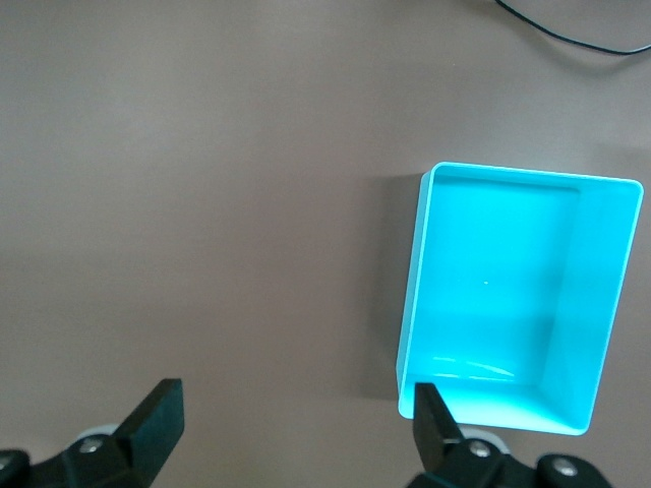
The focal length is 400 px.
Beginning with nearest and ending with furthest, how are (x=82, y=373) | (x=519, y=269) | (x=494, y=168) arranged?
(x=494, y=168), (x=519, y=269), (x=82, y=373)

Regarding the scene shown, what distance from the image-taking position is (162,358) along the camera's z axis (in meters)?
0.60

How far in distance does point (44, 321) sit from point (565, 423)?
758mm

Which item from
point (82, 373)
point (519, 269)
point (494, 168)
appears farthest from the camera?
point (82, 373)

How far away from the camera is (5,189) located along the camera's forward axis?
0.56 meters

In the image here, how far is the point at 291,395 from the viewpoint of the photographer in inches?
23.81

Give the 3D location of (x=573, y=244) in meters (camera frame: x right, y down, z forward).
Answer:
(0.344, -0.002, 0.547)

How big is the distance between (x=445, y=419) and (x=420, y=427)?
0.02 m

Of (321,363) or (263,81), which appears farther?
(321,363)

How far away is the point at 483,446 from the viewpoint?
10.3cm

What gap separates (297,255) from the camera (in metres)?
0.57

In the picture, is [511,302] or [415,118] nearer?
[415,118]

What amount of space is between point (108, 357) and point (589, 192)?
73.4 cm

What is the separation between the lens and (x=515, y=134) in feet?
1.73

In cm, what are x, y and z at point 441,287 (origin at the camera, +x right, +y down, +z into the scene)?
(16.5, 6.0, 56.9)

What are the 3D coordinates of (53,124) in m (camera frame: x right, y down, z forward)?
(-0.385, -0.170, 0.546)

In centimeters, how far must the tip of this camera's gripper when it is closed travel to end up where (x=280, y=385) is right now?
47.0

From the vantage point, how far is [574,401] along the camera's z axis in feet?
1.71

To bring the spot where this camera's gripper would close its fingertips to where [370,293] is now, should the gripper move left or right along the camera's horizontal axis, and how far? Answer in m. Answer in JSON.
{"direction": "right", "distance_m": 0.073}

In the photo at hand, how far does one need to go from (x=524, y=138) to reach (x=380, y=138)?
194mm

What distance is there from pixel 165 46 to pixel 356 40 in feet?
0.84

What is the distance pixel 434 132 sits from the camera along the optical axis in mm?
531

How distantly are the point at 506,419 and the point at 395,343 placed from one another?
0.17m

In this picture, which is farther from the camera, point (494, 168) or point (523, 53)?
point (523, 53)

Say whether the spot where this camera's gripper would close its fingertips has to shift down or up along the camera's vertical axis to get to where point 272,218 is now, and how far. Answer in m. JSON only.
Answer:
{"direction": "up", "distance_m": 0.099}

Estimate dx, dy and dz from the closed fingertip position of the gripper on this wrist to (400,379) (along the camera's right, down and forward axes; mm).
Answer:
(107, 119, 360)

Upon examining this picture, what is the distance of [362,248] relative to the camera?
562mm
